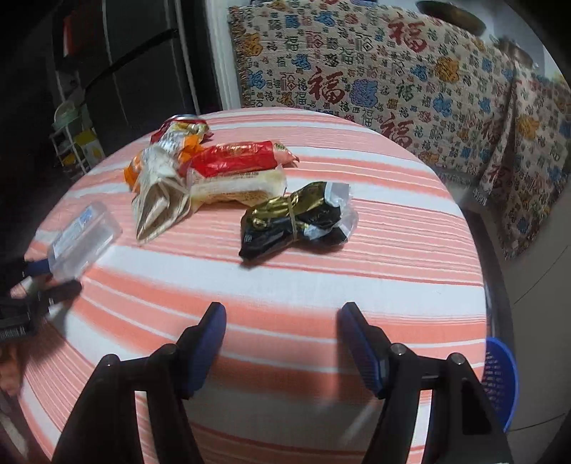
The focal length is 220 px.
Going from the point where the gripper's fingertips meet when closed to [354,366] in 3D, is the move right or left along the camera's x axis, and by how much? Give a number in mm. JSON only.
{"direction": "right", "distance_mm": 37}

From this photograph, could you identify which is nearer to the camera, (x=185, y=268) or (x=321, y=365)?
(x=321, y=365)

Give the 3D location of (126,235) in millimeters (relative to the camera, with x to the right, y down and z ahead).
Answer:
(-151, -10, 175)

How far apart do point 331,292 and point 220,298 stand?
0.07 m

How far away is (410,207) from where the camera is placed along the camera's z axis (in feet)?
0.58

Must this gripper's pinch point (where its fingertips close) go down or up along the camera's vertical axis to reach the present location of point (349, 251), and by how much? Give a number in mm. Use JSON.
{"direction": "up", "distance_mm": 33}

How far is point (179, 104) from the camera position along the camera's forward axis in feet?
2.06

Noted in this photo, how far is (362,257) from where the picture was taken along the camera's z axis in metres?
0.14

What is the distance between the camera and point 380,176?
0.21 meters

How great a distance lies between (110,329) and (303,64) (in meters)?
0.74

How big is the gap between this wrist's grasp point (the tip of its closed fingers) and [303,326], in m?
0.02

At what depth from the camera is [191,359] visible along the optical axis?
0.232 ft

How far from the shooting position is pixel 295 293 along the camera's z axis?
0.13 metres

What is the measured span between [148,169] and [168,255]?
8.9cm

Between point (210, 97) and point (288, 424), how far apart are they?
819 mm

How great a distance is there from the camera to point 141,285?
0.14 m

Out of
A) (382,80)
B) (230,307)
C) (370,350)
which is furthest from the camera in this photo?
(382,80)

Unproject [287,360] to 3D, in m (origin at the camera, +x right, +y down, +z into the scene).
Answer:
(0.003, 0.059, 0.105)

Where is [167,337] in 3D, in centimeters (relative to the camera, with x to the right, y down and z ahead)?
(-6.9, 5.5, 11.3)

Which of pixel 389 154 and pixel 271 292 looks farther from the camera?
pixel 389 154

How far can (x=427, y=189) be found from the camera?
0.20 metres

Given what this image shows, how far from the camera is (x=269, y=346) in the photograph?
0.11 m

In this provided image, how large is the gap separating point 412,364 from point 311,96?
2.378 ft

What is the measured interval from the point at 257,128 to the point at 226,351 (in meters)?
0.33

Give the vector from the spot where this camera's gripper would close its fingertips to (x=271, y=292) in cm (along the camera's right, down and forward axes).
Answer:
(-0.8, -0.9, 0.3)

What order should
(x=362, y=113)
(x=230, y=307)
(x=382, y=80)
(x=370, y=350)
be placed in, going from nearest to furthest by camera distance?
(x=370, y=350)
(x=230, y=307)
(x=382, y=80)
(x=362, y=113)
